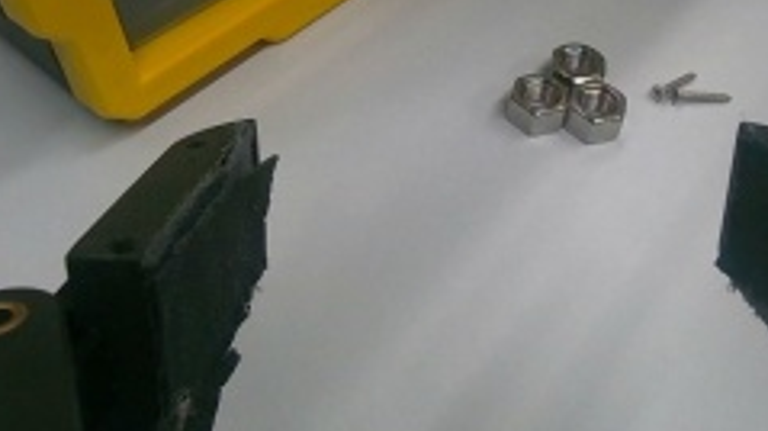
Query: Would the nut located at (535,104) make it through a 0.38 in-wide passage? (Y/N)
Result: N
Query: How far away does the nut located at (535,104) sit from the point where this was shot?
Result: From the lens, the nut located at (535,104) is about 10.1 in away.
